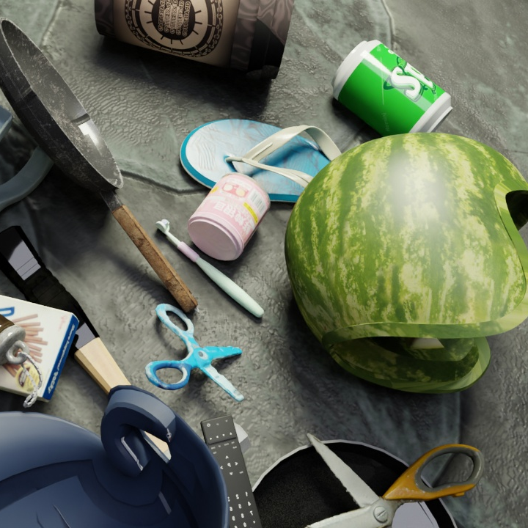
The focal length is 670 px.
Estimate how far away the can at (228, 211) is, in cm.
73.9
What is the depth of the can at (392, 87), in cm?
85.9
